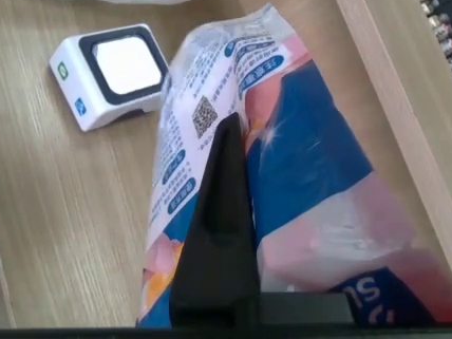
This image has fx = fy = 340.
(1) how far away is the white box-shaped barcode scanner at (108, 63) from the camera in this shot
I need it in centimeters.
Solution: About 36.0 centimeters
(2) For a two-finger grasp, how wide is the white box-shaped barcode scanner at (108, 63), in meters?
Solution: About 0.117 meters
